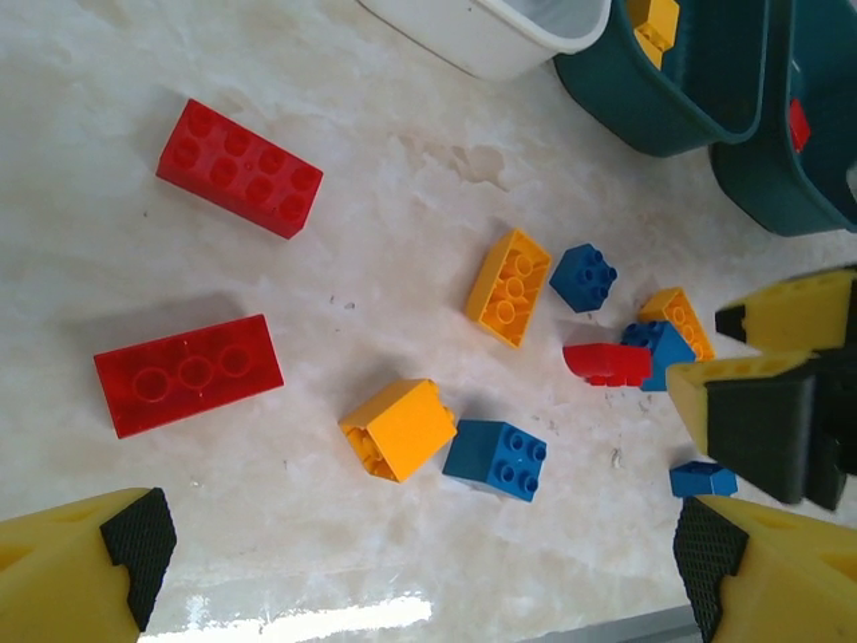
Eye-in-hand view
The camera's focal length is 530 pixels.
Operator: To drag the studs-up red brick at (239, 168) away from the blue studded brick at (496, 458), should I pull it leftward in the picture?
Options: yes | no
Robot: yes
Operator: Exchanging the studs-up red brick at (239, 168) with the orange block at (397, 429), does the orange block at (397, 429) travel toward the image's left or right side?
Options: right | left
Robot: left
Operator: If I want a cropped picture showing the hollow-side-up red brick at (188, 375) without the orange block at (397, 429), should I cut from the left or right side?
Options: left | right
Robot: right
Operator: Which sits closer to the frame's right border: the hollow-side-up red brick at (188, 375) or the blue studded brick at (496, 458)?
Options: the blue studded brick | the hollow-side-up red brick
Robot: the blue studded brick
